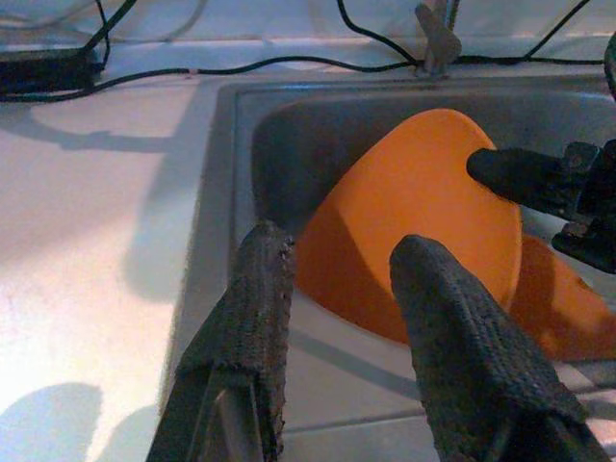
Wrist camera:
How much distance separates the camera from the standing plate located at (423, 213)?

That's 0.287m.

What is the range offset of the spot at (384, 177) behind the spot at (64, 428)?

About 0.205m.

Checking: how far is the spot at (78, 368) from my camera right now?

Roughly 0.145m.

